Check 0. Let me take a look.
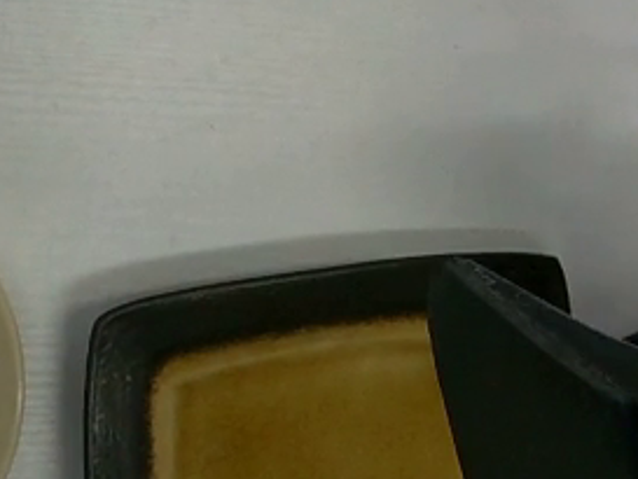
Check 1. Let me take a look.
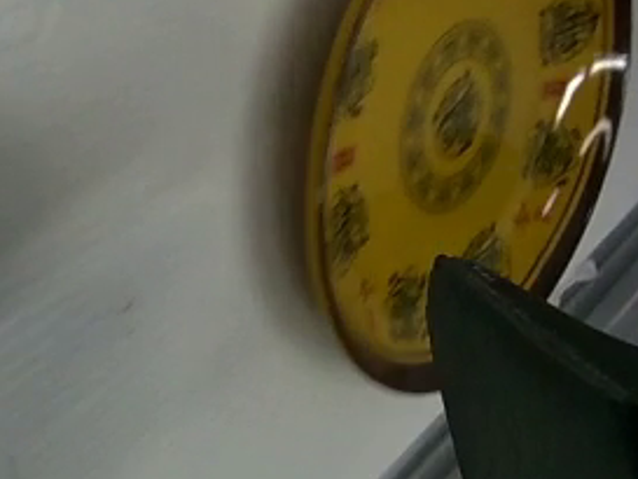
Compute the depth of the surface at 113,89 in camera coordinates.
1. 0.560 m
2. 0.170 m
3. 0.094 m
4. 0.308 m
2. 0.170 m

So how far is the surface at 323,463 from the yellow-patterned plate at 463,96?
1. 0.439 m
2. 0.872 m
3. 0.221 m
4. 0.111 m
4. 0.111 m

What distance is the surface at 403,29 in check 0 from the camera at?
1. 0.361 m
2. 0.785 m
1. 0.361 m

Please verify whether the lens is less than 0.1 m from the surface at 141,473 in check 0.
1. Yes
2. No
2. No

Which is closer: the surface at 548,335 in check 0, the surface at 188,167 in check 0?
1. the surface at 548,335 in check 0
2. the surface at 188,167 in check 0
1. the surface at 548,335 in check 0

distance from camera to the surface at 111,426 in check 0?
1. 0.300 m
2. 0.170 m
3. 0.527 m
1. 0.300 m

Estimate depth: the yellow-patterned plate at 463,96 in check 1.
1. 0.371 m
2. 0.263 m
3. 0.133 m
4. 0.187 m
2. 0.263 m

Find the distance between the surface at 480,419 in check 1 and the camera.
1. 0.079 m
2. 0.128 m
2. 0.128 m

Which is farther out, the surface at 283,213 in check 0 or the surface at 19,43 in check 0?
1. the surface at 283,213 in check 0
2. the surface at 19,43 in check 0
1. the surface at 283,213 in check 0

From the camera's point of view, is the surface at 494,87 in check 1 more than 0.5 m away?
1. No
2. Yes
1. No

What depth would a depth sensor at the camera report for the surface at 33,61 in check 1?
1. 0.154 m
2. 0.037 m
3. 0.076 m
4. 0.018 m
1. 0.154 m

